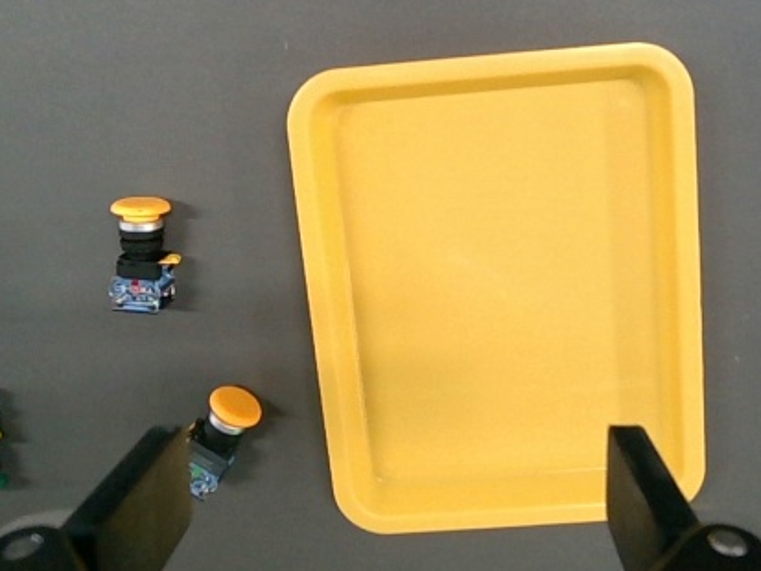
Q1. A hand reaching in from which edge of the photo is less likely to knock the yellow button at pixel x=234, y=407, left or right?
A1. right

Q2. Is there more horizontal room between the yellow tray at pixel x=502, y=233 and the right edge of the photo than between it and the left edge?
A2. no

